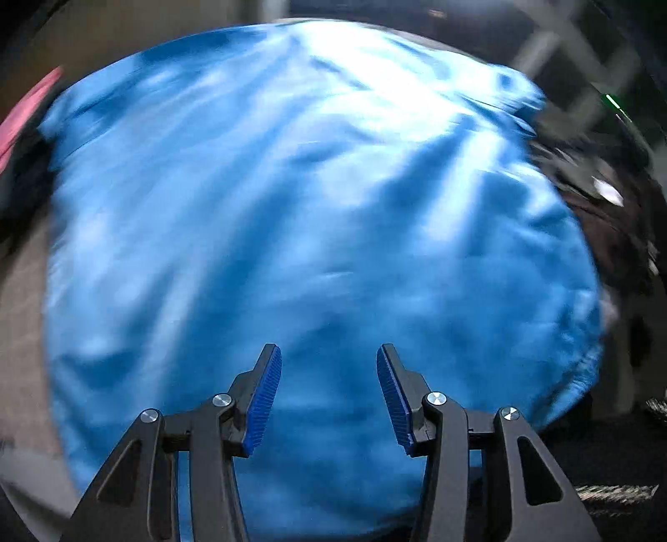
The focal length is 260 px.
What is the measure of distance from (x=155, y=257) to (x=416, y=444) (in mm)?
180

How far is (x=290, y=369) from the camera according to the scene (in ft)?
0.494

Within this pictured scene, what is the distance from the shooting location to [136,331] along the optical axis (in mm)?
129

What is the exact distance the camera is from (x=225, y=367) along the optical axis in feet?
0.458

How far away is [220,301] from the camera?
5.94 inches

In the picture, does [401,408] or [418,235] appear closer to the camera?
[401,408]

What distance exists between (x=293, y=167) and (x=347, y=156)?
0.170 ft

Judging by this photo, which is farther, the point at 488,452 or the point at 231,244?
the point at 231,244

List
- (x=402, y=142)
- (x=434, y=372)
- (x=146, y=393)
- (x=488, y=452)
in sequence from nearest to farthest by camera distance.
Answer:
1. (x=488, y=452)
2. (x=146, y=393)
3. (x=434, y=372)
4. (x=402, y=142)

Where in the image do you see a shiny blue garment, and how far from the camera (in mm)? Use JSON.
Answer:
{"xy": [292, 200], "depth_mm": 184}

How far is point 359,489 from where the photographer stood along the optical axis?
0.129 meters

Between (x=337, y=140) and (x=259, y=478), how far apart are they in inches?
10.98

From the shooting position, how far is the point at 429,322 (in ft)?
0.589

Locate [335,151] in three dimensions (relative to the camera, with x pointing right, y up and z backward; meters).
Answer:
(0.005, 0.115, -0.210)

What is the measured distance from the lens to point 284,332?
15.6cm

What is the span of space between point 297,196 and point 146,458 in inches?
7.21

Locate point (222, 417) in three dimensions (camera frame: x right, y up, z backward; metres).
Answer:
(-0.034, -0.043, -0.068)

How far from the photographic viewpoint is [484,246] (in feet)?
0.713
